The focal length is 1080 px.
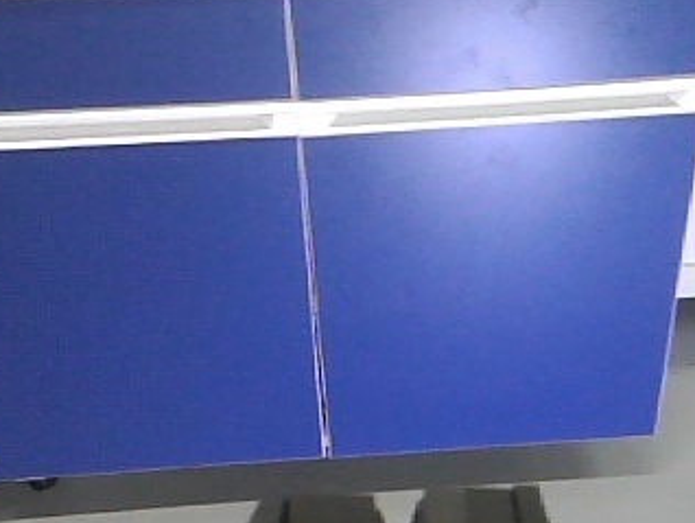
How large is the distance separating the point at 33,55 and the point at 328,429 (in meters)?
0.517

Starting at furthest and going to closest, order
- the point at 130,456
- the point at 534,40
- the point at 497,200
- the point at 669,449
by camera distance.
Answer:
1. the point at 669,449
2. the point at 130,456
3. the point at 497,200
4. the point at 534,40

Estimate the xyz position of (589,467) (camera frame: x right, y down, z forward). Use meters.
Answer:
(0.299, 0.255, 1.317)

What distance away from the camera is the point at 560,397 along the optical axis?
1198 millimetres

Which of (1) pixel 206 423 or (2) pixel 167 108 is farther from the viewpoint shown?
(1) pixel 206 423

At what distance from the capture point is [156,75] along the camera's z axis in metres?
0.979

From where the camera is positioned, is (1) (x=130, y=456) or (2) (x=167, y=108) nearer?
(2) (x=167, y=108)

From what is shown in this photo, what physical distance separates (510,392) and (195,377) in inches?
13.70

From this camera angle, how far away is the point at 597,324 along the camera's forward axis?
114.2 cm

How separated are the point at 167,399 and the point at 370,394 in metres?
0.223

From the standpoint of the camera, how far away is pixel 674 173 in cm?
104.1

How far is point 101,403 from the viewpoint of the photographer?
119.1 cm

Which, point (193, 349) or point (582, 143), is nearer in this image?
point (582, 143)

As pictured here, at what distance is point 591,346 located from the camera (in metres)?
1.160

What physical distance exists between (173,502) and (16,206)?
1.475 ft

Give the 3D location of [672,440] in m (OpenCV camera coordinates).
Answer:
(0.412, 0.228, 1.348)

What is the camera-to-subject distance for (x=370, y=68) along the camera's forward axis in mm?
977

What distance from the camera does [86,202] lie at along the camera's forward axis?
3.441 ft

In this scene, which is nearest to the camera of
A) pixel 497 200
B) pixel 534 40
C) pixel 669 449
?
pixel 534 40

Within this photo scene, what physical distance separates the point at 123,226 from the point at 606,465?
66.2cm

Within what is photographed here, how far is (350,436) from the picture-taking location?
1226mm

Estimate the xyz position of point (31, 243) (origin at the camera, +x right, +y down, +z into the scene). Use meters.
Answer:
(-0.309, -0.017, 1.074)

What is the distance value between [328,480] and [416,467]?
11.0 centimetres
